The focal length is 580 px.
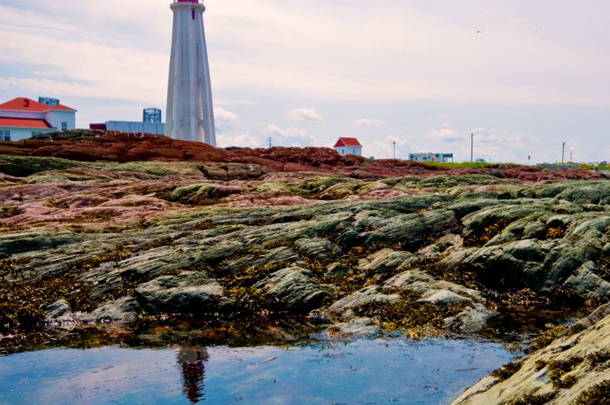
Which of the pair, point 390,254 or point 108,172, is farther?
point 108,172

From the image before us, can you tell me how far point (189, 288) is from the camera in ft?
94.3

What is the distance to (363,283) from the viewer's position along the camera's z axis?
29301 millimetres

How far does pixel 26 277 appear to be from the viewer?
1211 inches

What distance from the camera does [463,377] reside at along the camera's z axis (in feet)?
59.5

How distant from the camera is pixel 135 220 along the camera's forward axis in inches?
1686

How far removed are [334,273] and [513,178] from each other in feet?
180

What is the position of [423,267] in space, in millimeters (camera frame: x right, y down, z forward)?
(6226, 3396, 29868)

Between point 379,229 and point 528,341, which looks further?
point 379,229

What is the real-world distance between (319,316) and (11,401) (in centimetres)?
1278

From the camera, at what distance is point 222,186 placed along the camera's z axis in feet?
192

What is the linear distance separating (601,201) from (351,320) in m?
26.3

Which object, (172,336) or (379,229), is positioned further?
(379,229)

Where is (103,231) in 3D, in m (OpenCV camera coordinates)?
(-12.94, 1.91, 38.40)

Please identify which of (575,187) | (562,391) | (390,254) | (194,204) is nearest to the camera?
(562,391)

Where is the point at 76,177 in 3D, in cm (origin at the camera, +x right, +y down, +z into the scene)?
(-2711, -290, 7150)

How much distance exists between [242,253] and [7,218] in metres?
25.9

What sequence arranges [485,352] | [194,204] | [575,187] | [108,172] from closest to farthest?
[485,352] < [575,187] < [194,204] < [108,172]

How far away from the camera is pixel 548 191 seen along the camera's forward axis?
44153mm

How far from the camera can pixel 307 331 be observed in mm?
24706

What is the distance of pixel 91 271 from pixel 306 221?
12888 millimetres

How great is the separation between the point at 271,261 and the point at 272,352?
963cm

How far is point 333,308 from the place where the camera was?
27.0 meters
